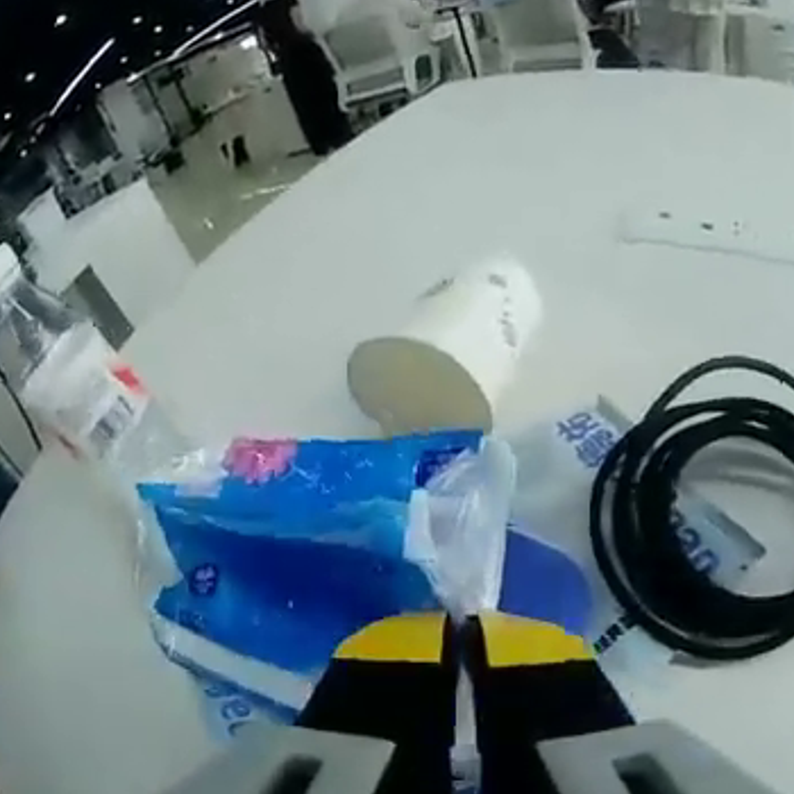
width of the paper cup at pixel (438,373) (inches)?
2.0

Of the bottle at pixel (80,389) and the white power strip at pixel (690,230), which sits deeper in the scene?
white power strip

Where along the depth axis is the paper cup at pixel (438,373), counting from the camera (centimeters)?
17.8

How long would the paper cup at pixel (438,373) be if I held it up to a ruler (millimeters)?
94

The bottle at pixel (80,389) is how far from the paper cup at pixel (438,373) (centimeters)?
16.5

